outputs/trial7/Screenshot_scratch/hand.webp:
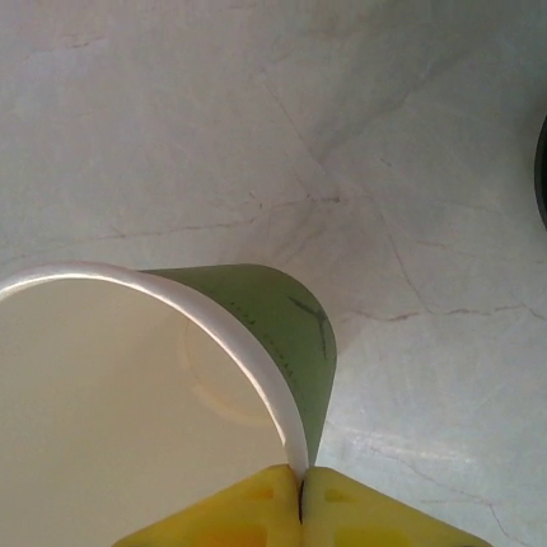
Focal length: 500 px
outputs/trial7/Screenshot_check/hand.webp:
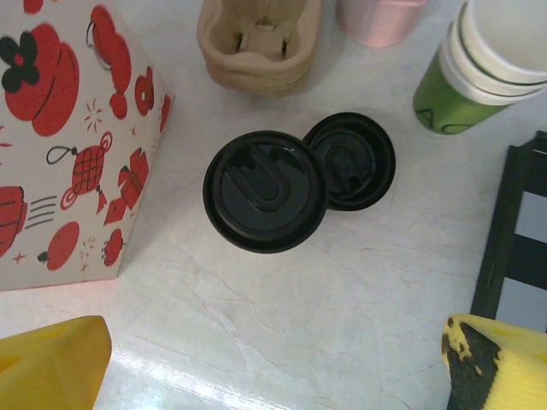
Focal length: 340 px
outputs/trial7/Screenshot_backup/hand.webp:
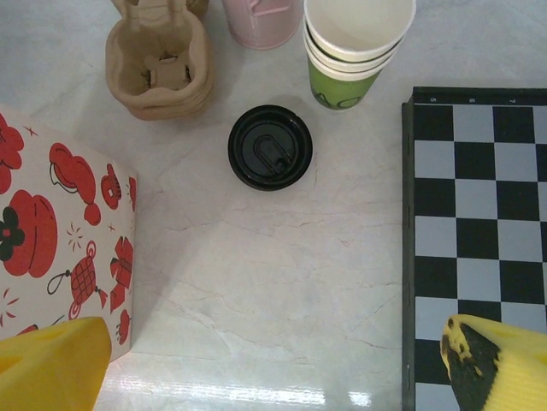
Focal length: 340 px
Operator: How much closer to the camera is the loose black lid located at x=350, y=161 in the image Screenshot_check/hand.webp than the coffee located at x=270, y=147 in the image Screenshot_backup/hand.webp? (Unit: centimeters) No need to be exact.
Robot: 5 centimetres
